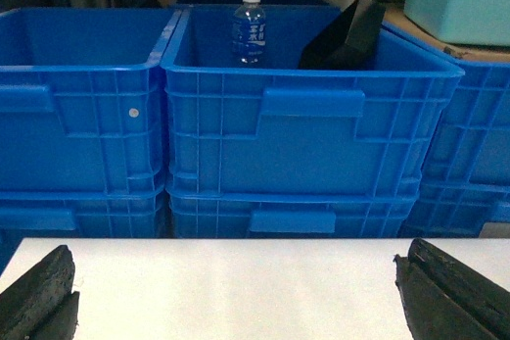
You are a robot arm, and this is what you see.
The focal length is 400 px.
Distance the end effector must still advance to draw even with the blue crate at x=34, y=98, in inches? 12.1
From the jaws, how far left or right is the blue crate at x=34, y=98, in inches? 7.0 left
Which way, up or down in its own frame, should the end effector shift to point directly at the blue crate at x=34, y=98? down
